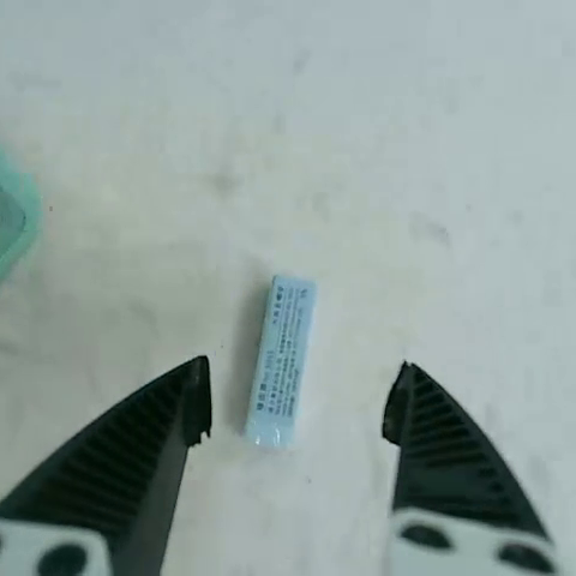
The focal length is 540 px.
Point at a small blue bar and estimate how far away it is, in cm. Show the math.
Pixel: (281, 359)
Edge pixels: (266, 445), (295, 277)
Size in the image = √((295 - 266)² + (445 - 277)²) = 170 px
Actual size ≈ 5.7 cm
Depth = focal length × actual size / size in the image = 540 × 5.7 / 170 = 18.1 cm
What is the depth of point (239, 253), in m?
0.203
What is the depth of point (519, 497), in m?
0.085
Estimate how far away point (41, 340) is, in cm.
19.4
